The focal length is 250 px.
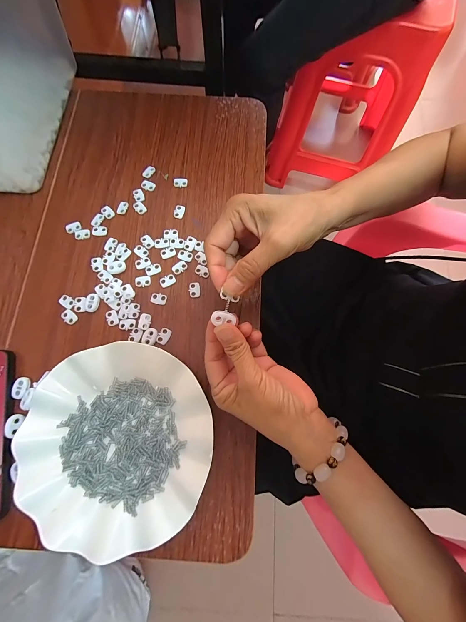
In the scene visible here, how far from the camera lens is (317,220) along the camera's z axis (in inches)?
8.37

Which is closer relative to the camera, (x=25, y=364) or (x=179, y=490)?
(x=179, y=490)

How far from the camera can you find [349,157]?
1.129m

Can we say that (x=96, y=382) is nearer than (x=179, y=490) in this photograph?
No

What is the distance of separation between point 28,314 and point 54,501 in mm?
202

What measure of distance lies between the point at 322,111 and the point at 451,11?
506mm

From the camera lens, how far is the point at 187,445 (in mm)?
252

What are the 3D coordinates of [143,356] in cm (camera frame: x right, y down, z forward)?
(-9.5, 4.9, 27.0)

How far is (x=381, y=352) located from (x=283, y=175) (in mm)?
776

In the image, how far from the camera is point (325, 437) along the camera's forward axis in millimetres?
212

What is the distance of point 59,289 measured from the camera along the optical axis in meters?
0.308

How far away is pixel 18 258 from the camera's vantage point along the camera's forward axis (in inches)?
12.51

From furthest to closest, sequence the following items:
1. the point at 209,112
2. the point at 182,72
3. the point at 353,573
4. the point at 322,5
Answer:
the point at 322,5 → the point at 182,72 → the point at 209,112 → the point at 353,573

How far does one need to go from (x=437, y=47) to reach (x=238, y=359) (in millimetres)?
834

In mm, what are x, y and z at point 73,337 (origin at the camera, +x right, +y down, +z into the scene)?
(-185, 31, 293)

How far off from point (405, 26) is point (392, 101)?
0.138 meters

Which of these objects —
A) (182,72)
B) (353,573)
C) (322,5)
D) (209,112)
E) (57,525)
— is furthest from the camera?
(322,5)

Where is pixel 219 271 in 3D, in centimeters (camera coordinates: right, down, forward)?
(-1.3, -3.5, 22.7)

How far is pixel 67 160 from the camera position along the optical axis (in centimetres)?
35.6

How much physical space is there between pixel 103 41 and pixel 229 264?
158.7 cm

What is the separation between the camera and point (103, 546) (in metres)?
0.224

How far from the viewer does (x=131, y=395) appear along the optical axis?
0.888 feet

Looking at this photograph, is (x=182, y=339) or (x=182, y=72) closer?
(x=182, y=339)
